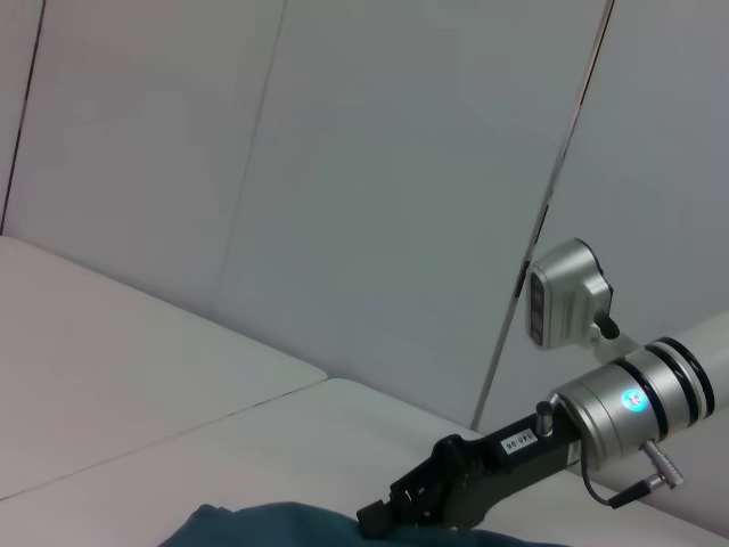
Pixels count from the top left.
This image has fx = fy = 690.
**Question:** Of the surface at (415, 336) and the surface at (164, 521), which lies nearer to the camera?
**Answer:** the surface at (164, 521)

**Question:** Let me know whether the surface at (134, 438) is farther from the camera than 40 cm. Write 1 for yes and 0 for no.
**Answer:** 1

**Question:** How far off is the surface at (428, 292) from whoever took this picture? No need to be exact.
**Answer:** 82 cm

